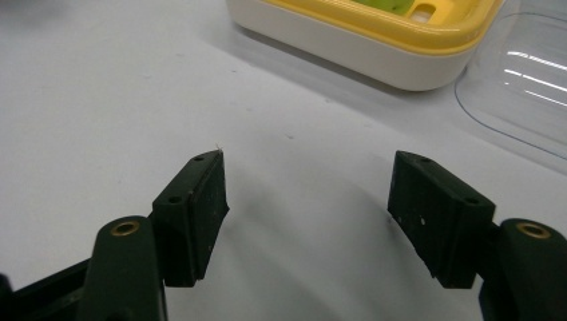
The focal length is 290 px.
**What's the distance to the lid at <528, 87> from the camera position? Roughly is fine.**
13 centimeters.

**Could you work out the distance between the dish at <348, 46> and the spot at pixel <396, 83>? Roughly is fine.**
3 centimeters.

**Could you estimate how far the dish at <348, 46> is from the camera? Roughly is fine.**
13 centimeters.

**Camera distance of the spot at pixel <503, 218>? Roughly is fine.**
11 centimeters.

**Could you tell me how far apart the lid at <528, 87> and the spot at pixel <129, 199> really are? Roughly is fine.**
19 centimeters.

